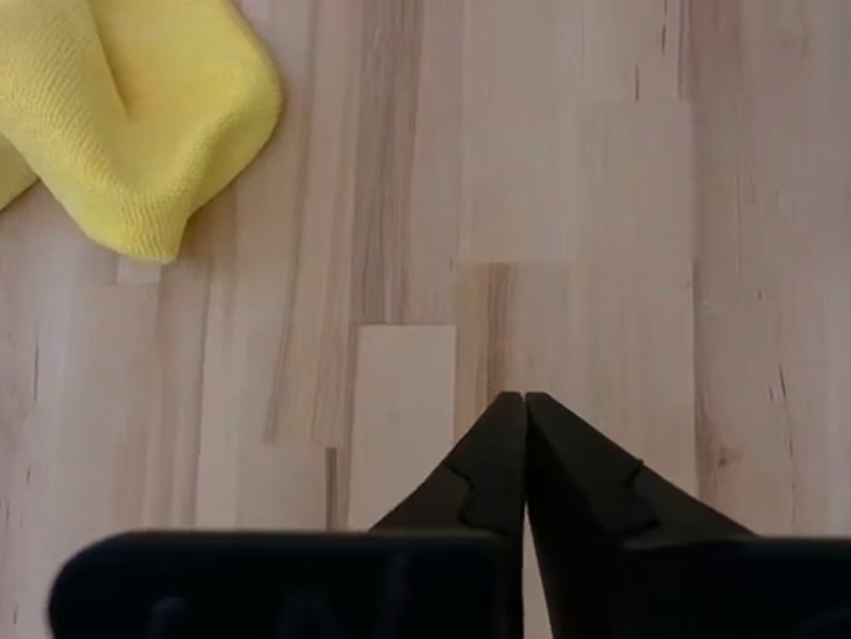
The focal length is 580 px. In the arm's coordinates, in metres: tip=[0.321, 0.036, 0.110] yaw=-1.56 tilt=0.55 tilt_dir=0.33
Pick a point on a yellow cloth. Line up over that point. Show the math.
Yellow cloth: pixel (109, 96)
Going straight down, the gripper lands at: (563, 425)
Offset right in the picture ≈ -0.181 m
Offset up in the picture ≈ 0.135 m
Picture right, in the arm's axes = (cos(yaw), sin(yaw)) = (cos(-1.56), sin(-1.56)) = (0.011, -1.000)
Picture up, in the arm's axes = (-sin(yaw), cos(yaw)) = (1.000, 0.011)
Move = offset right × picture right + offset up × picture up = -0.181 × (0.011, -1.000) + 0.135 × (1.000, 0.011) = (0.133, 0.182) m
New position = tip + move = (0.321, 0.036) + (0.133, 0.182) = (0.454, 0.218) m
Distance to move = √(0.133² + 0.182²) = 0.225 m
Lined up already (within 0.02 m)? 0.225 ≥ 0.02, so no
